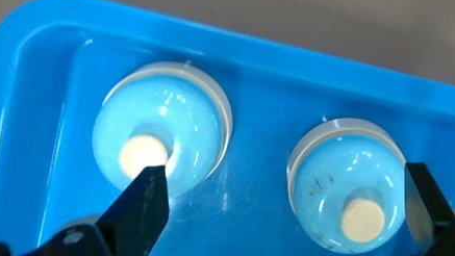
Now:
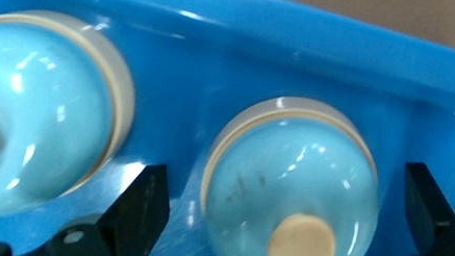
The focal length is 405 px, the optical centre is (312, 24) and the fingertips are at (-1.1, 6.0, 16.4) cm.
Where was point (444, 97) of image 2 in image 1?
[454, 117]
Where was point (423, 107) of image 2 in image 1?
[439, 122]
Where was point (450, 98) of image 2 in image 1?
out of view
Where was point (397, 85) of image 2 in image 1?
[419, 109]
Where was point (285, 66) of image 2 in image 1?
[340, 97]
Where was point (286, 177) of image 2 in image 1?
[347, 176]
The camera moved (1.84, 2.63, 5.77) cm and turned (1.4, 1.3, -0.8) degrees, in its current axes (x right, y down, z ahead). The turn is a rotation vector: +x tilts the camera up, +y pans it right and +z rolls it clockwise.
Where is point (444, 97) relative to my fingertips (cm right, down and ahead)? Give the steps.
Match in image 1: (454, 117)
Lens distortion: small
With the camera's turn undone = (454, 117) rotated by (-1.4, -1.3, 0.8) degrees = (443, 129)
Shift in y = 129 - 97 = 32 px
Pixels from centre = 129 - 24 = 105 px
Depth = (focal length * move down - pixels from centre * move ahead) / shift = (405 * 2.63 - 105 * 5.77) / 32 = (1065.15 - 605.85) / 32 = 459.3 / 32 = 14.4 cm
Right of the camera = (x - centre x) * depth / focal length = (444 - 312) * 14.4 / 405 = 4.7 cm
Down from the camera = (y - centre y) * depth / focal length = (97 - 24) * 14.4 / 405 = 2.6 cm
From the fingertips = (right, down, depth) - fingertips = (4.7, 2.6, 14.4) - (-1.1, 6.0, 16.4) = (5.8, -3.4, -2.0) cm
Would the fingertips close on that exact spot? no
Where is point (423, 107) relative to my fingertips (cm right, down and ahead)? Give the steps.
Match in image 1: (439, 122)
Lens distortion: small
With the camera's turn undone = (439, 122) rotated by (-1.4, -1.3, 0.8) degrees = (428, 134)
Shift in y = 134 - 107 = 27 px
Pixels from centre = 134 - 24 = 110 px
Depth = (focal length * move down - pixels from centre * move ahead) / shift = (405 * 2.63 - 110 * 5.77) / 27 = (1065.15 - 634.7) / 27 = 430.45 / 27 = 15.9 cm
Right of the camera = (x - centre x) * depth / focal length = (423 - 312) * 15.9 / 405 = 4.4 cm
Down from the camera = (y - centre y) * depth / focal length = (107 - 24) * 15.9 / 405 = 3.3 cm
From the fingertips = (right, down, depth) - fingertips = (4.4, 3.3, 15.9) - (-1.1, 6.0, 16.4) = (5.5, -2.7, -0.5) cm
Would the fingertips close on that exact spot? no
